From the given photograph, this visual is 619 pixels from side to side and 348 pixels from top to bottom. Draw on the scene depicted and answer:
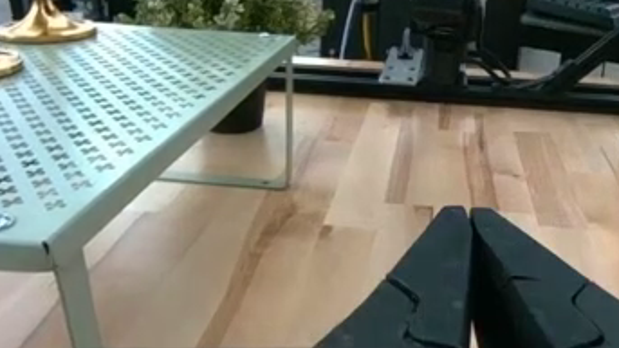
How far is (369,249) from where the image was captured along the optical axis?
0.44 meters

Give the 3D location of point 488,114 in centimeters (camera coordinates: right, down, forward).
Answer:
(21.3, -7.0, 67.2)

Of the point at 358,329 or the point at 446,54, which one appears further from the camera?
the point at 446,54

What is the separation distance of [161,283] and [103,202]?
0.626ft

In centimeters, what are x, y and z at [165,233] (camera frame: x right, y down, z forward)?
(-10.6, 4.4, 47.3)

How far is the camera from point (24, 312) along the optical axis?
405mm

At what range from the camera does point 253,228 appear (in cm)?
47.4

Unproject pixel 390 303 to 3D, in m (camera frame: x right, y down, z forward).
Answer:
(0.010, 0.015, 0.069)

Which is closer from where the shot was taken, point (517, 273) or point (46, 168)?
point (517, 273)

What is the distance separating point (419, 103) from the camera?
0.70 metres

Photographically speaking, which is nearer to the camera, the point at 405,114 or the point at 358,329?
the point at 358,329

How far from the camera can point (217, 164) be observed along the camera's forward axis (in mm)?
569

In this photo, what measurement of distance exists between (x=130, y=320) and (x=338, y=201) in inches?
7.43

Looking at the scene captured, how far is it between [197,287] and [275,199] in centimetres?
11.9

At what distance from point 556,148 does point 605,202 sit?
10.6 cm

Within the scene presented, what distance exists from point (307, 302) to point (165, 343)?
8.7cm

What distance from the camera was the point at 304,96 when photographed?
0.72 m

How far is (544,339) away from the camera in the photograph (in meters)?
0.06

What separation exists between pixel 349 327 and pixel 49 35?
46.6 centimetres

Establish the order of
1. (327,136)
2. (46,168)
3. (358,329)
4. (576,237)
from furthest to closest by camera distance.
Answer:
(327,136), (576,237), (46,168), (358,329)

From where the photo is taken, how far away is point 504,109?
0.68 metres

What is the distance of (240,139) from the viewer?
616 mm

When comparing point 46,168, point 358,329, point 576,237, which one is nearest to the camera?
point 358,329
